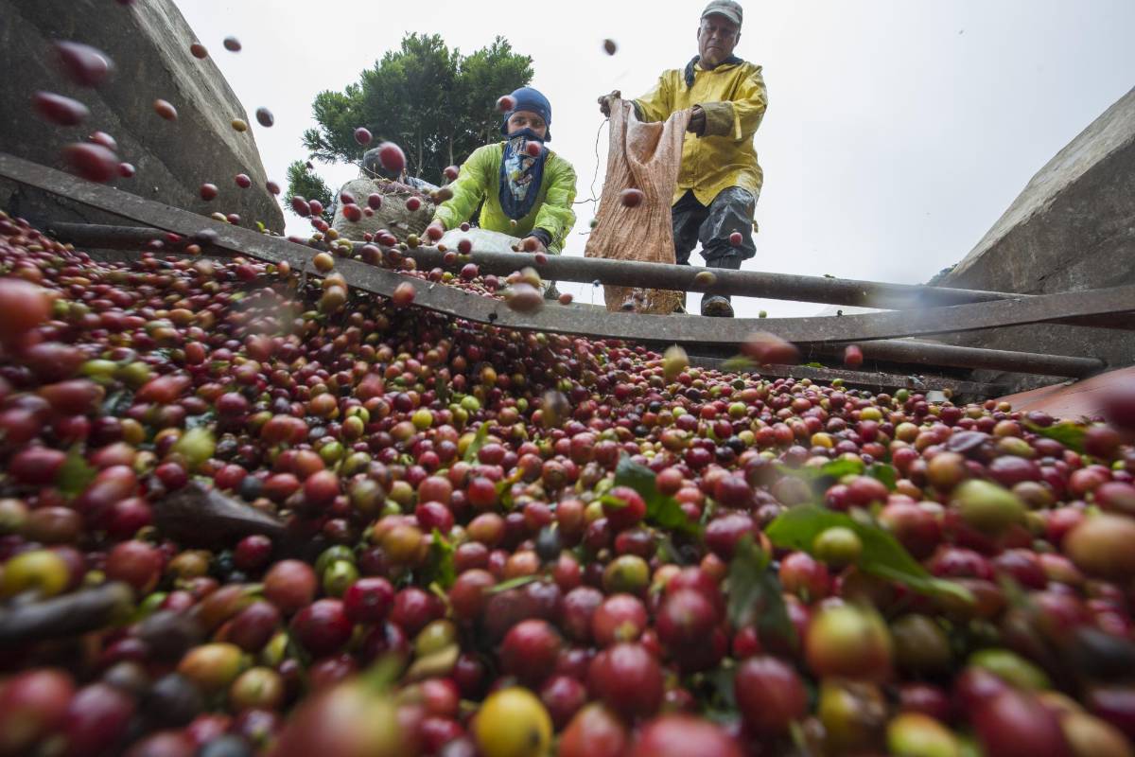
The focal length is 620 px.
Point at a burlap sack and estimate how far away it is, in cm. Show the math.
Location: (652, 216)
Opposite edges: (631, 104), (634, 311)
Apparent span = √((634 - 631)² + (311 - 104)²) = 207 px
Physical span ≈ 89.0 cm
Depth = focal length × physical span / apparent span = 620 × 89.0 / 207 = 266.6 cm
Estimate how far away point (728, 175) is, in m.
3.379
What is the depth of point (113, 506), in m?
0.946
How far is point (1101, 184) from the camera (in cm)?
231.6
